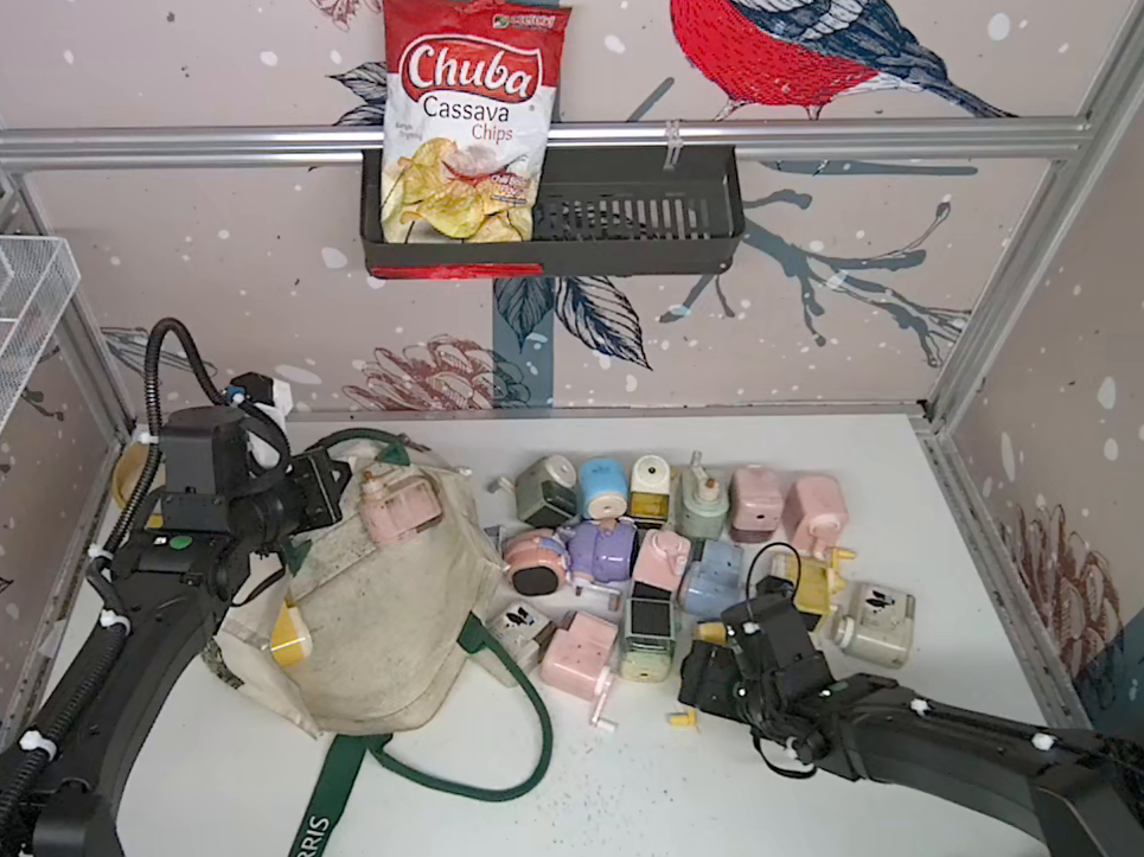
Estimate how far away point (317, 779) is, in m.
0.896
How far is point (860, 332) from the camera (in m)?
1.184
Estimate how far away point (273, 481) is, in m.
0.728
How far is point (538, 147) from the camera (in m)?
0.879
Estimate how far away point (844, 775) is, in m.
0.657
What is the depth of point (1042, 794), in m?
0.464
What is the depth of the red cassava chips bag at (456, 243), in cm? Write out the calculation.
True span ≈ 15.8 cm
Edges: (382, 243), (531, 243)
Span in pixels = 531 - 382 = 149 px
Focal length ≈ 860 px
Distance = focal length * true span / span in pixels = 860 * 15.8 / 149 = 91.2 cm
